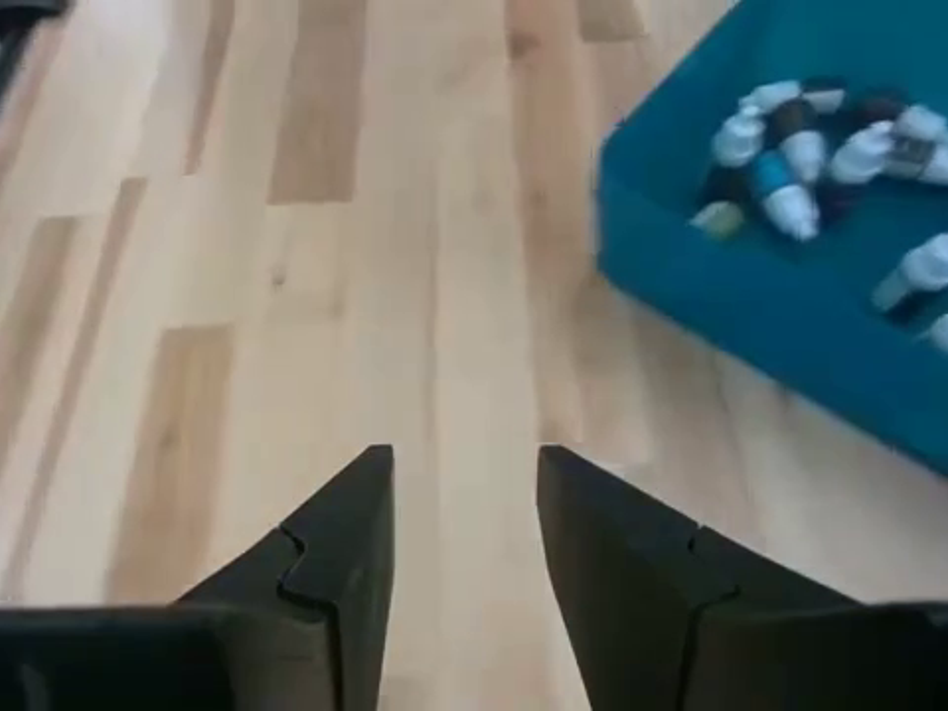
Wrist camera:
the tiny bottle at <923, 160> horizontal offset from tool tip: 23.0 cm right
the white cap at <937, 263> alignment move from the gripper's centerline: 19.6 cm right / 0.4 cm up
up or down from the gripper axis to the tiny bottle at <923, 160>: up
